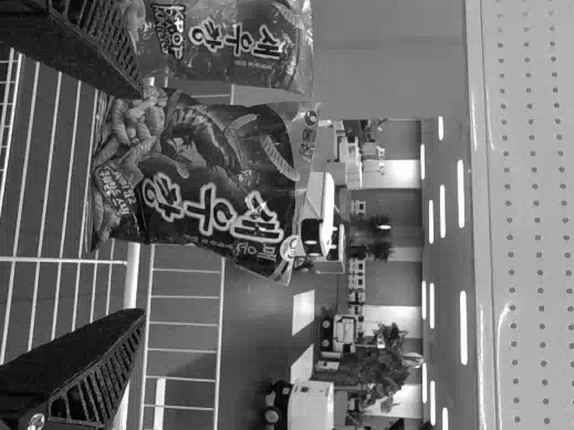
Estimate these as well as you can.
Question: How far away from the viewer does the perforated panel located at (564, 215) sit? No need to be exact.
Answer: 38 centimeters.

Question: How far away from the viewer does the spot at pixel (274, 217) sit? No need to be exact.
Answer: 38 centimeters.

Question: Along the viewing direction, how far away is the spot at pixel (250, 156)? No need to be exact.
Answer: 38 centimeters.

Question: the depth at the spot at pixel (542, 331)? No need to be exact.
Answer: 37 centimeters.

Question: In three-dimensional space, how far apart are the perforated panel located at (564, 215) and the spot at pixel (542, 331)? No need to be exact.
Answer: 11 centimeters.

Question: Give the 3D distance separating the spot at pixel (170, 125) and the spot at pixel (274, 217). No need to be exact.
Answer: 13 centimeters.

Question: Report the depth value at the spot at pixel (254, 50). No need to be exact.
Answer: 43 centimeters.

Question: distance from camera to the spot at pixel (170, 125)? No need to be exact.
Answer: 40 centimeters.

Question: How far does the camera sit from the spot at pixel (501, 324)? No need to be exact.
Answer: 38 centimeters.

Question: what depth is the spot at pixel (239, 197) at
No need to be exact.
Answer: 38 centimeters.

